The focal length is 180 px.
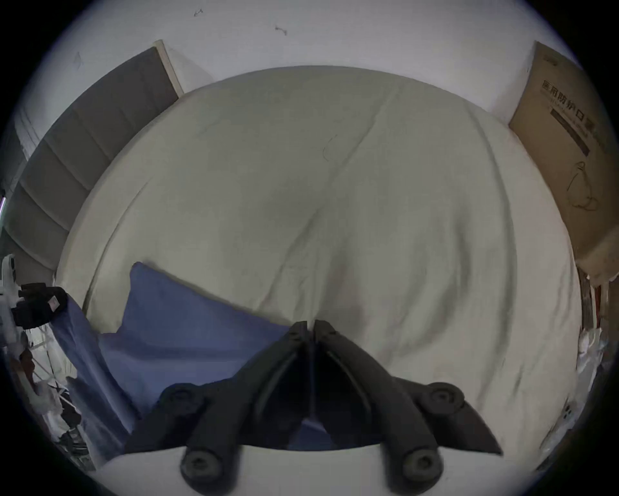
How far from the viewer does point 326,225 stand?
14.6cm

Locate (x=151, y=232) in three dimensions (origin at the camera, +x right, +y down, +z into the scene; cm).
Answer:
(-18.8, -2.0, 16.5)

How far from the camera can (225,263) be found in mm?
140

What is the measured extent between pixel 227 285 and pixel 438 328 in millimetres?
164

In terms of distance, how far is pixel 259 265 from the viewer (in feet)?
0.45

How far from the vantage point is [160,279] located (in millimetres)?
139

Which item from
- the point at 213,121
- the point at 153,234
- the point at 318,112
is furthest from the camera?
the point at 213,121

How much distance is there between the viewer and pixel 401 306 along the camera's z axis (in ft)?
0.38

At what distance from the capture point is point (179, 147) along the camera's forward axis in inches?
9.47

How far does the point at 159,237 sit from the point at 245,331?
0.15 metres

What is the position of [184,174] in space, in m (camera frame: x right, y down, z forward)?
(-0.169, -0.101, 0.199)

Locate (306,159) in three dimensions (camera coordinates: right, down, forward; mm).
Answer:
(-3, -95, 182)

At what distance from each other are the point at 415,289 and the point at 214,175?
0.765 feet

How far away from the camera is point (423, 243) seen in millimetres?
132

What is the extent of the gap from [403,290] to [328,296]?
2.16 inches

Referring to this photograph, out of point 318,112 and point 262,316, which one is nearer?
point 262,316

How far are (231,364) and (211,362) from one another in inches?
0.72

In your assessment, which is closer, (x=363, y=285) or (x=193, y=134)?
(x=363, y=285)

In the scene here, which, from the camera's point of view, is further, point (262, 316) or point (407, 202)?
point (407, 202)

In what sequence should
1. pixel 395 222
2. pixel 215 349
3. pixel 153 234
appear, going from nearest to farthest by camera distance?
pixel 215 349 < pixel 395 222 < pixel 153 234

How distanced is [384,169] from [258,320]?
0.18m

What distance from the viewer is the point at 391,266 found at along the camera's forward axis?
0.13m

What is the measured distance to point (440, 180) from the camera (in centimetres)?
15.9
